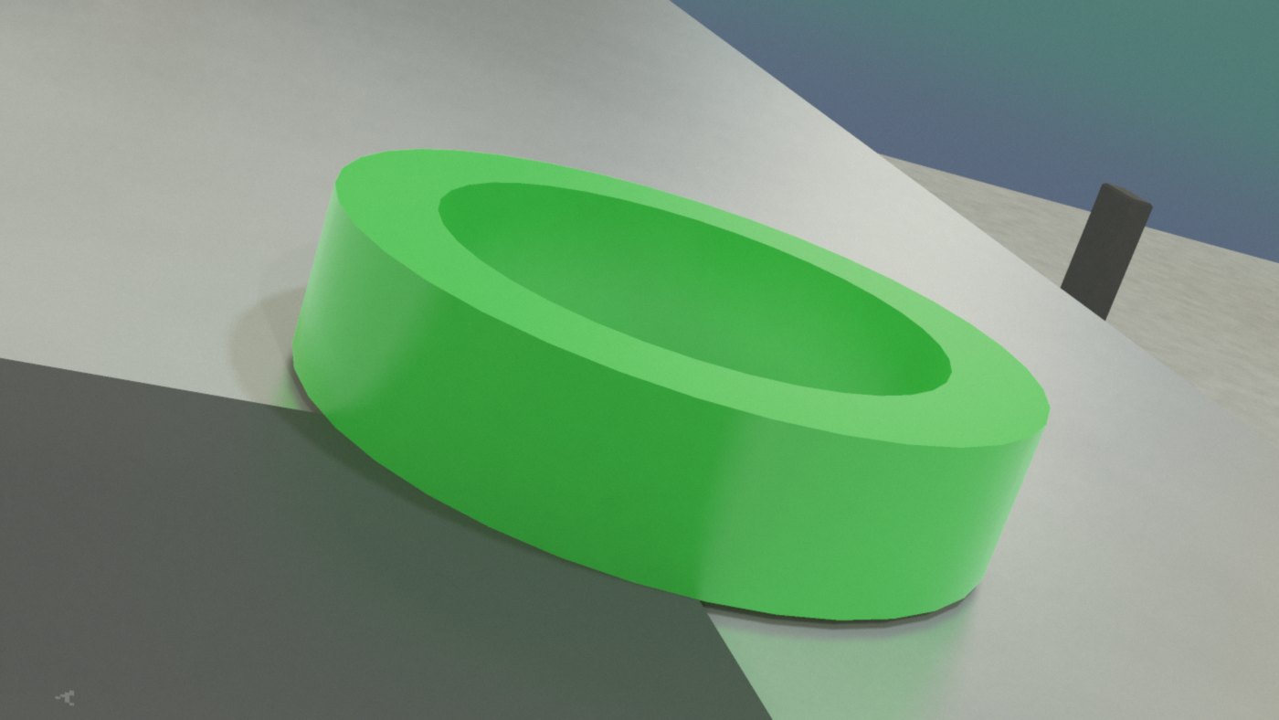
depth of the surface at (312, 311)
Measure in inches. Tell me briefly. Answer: Looks like 8.9 inches.
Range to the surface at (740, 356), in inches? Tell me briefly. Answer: Approximately 11.2 inches.
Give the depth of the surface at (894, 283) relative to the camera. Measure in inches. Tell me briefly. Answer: 11.1 inches, roughly.
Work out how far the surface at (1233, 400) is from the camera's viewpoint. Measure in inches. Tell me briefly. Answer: Looks like 129.9 inches.
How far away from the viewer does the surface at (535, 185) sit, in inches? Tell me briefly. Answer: Its depth is about 10.6 inches.
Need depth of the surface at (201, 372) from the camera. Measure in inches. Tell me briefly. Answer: I'd say 8.8 inches.
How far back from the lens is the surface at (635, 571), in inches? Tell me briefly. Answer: That's 7.9 inches.
